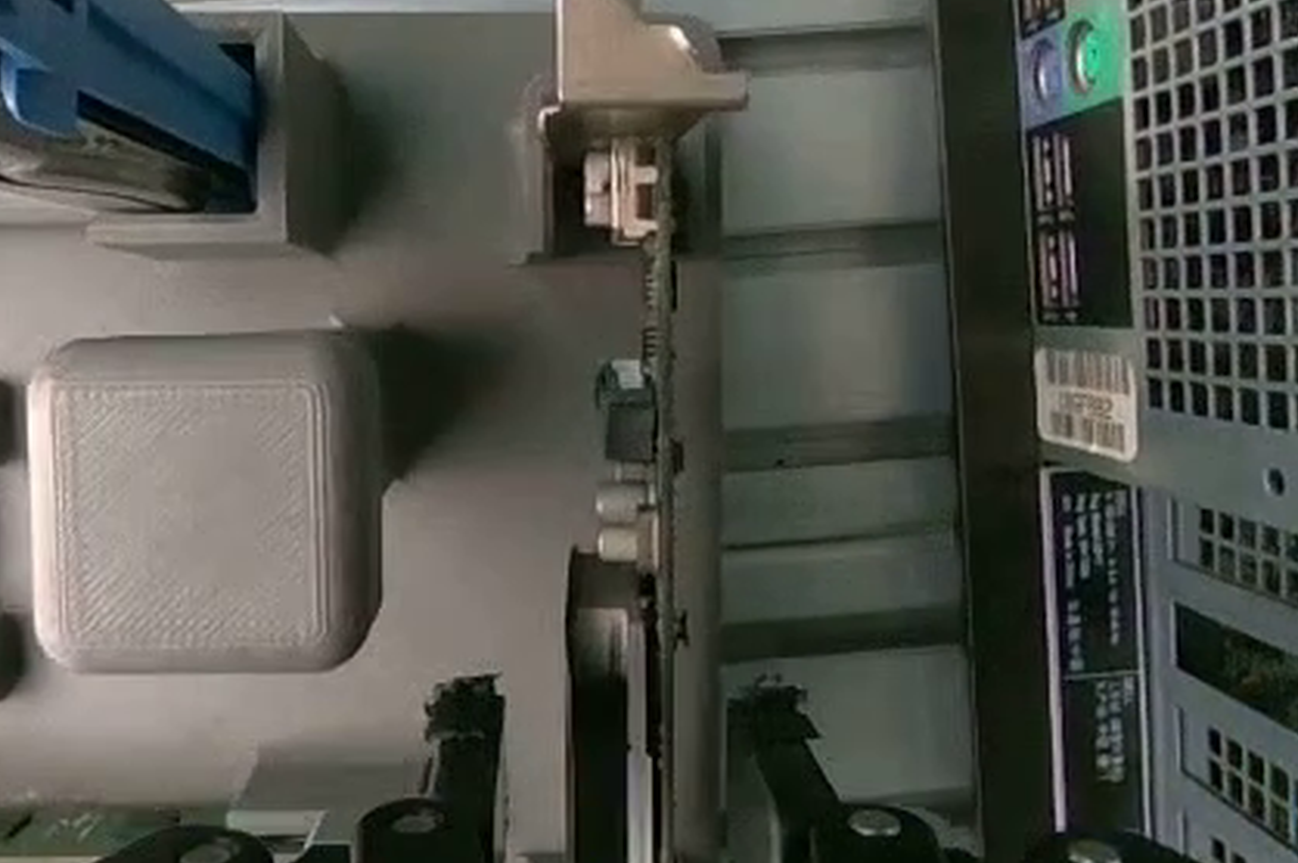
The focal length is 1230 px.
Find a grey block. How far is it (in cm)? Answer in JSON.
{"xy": [203, 470], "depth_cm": 10.3}
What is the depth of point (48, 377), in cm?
10.3
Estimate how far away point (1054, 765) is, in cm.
23.8
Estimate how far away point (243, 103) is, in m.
0.19
